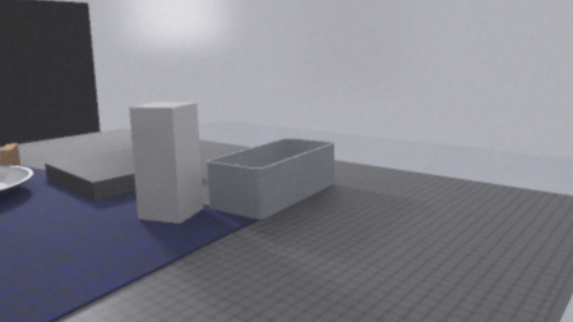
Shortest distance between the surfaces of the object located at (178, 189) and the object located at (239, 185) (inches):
0.3
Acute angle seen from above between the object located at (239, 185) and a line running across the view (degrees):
56
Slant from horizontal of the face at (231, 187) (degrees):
90
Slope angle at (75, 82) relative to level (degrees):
90
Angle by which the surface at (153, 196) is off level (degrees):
90
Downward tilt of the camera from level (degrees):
13
